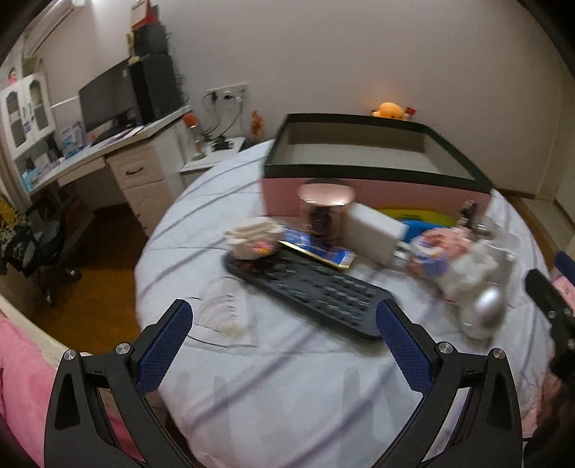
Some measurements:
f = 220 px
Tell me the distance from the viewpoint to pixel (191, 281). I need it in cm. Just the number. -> 17.7
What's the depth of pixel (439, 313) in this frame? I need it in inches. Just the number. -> 5.2
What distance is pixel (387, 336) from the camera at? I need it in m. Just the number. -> 0.091
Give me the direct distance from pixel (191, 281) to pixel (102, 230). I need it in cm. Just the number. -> 198.1
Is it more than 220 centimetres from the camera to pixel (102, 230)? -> no
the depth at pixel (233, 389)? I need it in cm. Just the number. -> 11.2
